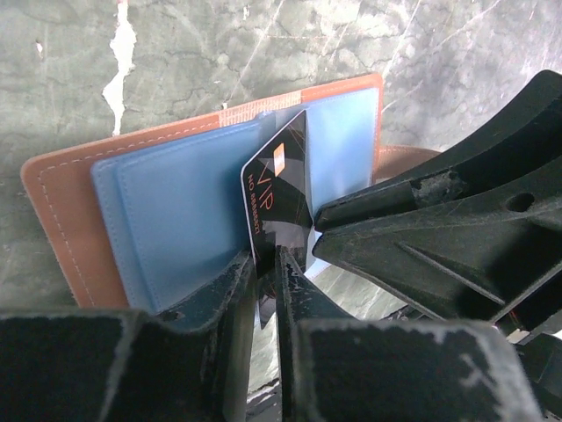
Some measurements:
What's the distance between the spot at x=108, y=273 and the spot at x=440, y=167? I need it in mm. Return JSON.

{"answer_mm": 142}

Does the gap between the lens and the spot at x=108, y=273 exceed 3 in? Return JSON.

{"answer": true}

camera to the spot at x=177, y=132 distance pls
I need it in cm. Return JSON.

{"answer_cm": 11.1}

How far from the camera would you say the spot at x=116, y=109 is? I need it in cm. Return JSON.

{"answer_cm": 9.8}

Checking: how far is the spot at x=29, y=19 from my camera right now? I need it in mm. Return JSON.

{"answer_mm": 79}

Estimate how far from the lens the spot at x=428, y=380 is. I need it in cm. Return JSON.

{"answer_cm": 3.0}

